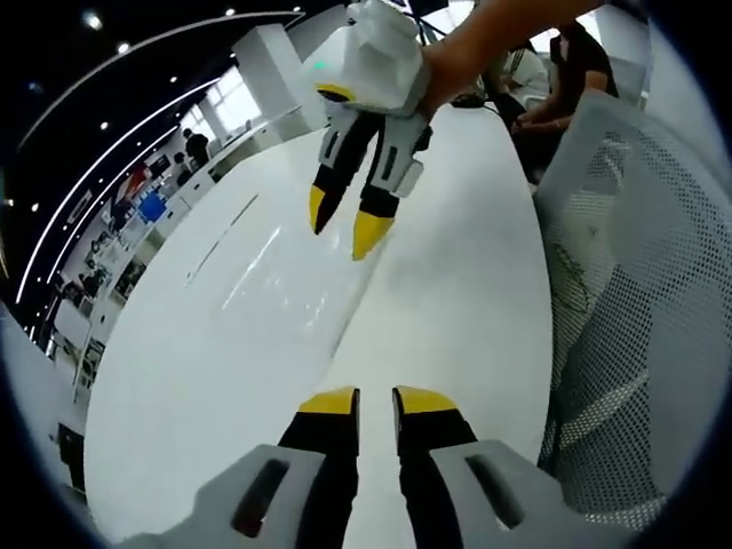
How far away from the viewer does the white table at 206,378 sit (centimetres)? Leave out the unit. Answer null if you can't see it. 23.6
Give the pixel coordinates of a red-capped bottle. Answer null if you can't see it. null
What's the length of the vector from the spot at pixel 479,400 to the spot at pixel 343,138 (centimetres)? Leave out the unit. 23.8
